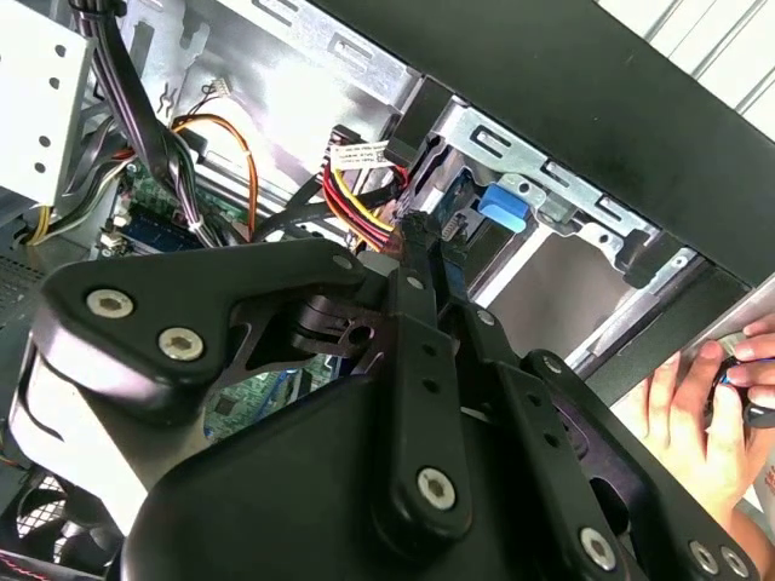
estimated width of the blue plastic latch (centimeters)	1.1
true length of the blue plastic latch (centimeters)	1.6
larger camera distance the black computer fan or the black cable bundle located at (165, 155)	black computer fan
